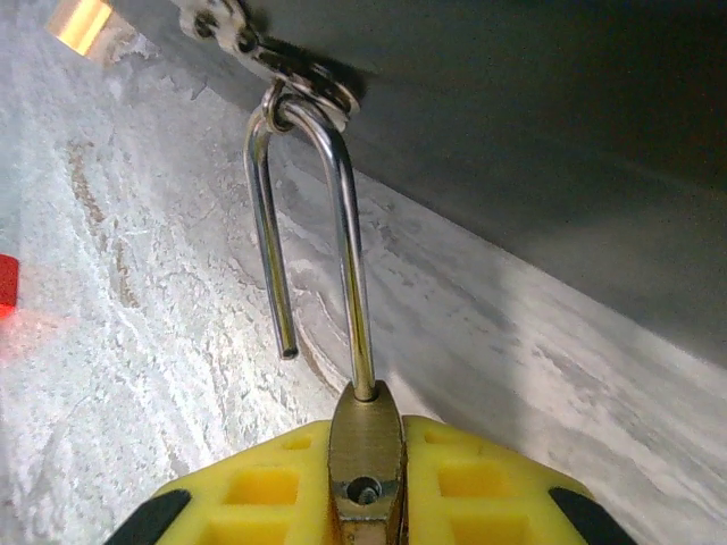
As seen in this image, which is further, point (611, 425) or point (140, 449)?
point (140, 449)

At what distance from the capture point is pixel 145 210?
181 millimetres

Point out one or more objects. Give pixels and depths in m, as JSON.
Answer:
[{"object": "table", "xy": [136, 284], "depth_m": 0.170}]

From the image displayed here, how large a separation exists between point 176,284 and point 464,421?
0.11 m

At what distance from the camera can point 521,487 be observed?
6.4 cm

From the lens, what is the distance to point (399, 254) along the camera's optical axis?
118mm

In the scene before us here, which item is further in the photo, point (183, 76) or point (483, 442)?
point (183, 76)

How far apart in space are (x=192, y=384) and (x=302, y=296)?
0.05m

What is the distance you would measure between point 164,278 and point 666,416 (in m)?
0.15

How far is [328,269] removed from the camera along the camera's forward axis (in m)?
0.13

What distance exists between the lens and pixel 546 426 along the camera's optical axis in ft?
0.30

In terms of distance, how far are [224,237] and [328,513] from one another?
0.362ft

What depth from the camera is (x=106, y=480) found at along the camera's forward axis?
14.9cm

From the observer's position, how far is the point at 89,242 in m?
0.20

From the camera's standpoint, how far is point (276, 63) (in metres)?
0.07

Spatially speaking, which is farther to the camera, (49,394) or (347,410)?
(49,394)

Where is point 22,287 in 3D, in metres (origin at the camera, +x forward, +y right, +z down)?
(0.214, -0.168, 0.007)

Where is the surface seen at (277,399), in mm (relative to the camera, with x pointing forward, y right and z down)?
(124, -25, 35)
